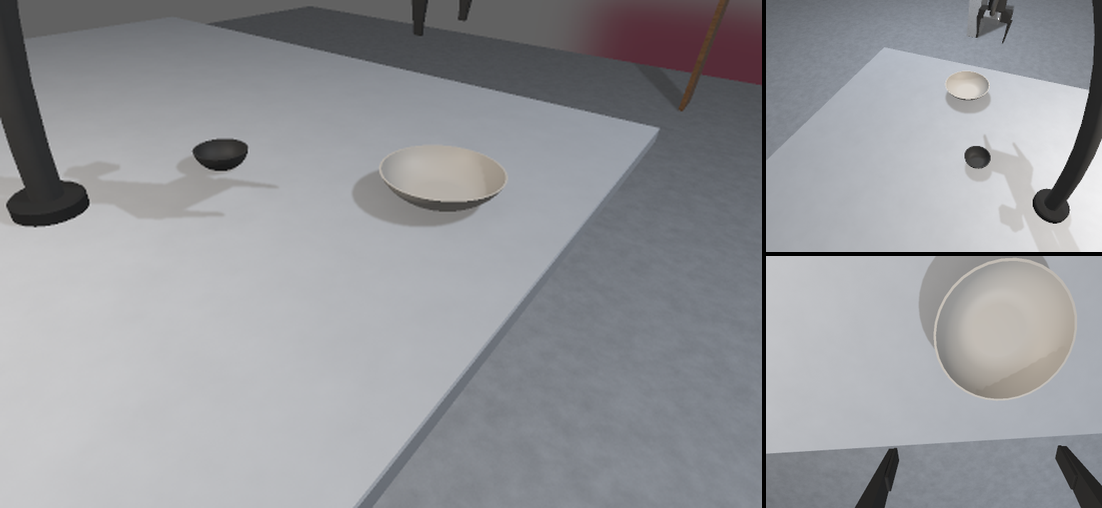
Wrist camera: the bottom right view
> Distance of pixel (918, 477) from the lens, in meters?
I'd say 1.462 m.
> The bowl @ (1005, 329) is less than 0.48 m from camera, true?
Yes.
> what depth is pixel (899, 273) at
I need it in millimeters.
311 mm or so.
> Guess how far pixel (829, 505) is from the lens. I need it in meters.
1.575 m or so.
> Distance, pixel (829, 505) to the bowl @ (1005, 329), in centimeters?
They're about 167.9 cm apart.
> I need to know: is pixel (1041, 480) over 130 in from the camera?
No.
